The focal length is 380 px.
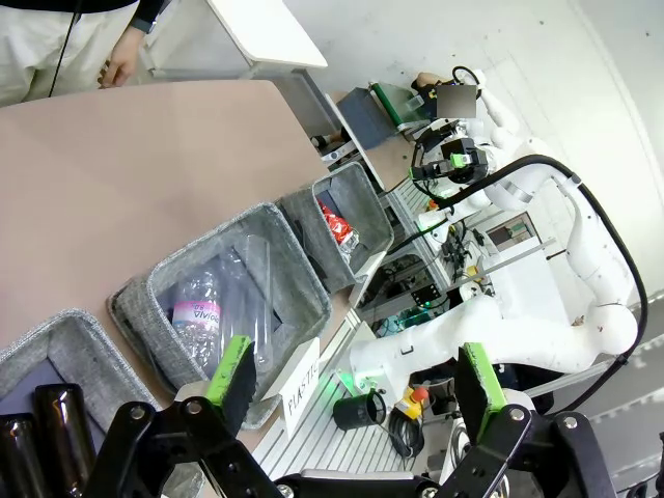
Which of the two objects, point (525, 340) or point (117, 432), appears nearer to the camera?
point (117, 432)

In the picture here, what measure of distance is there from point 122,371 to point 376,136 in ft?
5.45

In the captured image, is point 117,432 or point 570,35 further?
point 570,35

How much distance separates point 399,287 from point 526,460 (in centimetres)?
221.9

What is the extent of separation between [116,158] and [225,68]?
1883 mm

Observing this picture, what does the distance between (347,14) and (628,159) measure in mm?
2799

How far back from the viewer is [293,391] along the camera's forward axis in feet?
1.62

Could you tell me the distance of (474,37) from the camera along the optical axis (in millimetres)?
2656

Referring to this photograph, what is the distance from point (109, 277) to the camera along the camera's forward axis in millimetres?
421

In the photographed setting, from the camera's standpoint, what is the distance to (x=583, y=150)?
262.9 cm

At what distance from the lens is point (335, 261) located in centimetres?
72.6

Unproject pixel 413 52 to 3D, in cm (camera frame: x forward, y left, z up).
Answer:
(290.9, -70.9, 176.4)

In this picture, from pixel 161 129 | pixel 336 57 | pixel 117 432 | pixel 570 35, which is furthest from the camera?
pixel 336 57

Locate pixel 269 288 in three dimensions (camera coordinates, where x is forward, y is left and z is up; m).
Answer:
(0.629, 0.107, -0.058)

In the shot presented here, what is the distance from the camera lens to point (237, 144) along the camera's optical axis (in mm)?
742

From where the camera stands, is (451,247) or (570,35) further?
(570,35)

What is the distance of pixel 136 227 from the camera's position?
48.3 cm

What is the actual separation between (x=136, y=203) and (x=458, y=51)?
311.6 cm

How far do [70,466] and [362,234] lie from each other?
0.83m

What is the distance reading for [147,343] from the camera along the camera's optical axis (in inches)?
15.07

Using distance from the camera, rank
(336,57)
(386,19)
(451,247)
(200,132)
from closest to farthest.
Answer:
(200,132) < (451,247) < (386,19) < (336,57)

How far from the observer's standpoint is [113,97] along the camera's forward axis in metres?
0.52

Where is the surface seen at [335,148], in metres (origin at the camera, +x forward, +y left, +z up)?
(1.975, -0.018, 0.569)
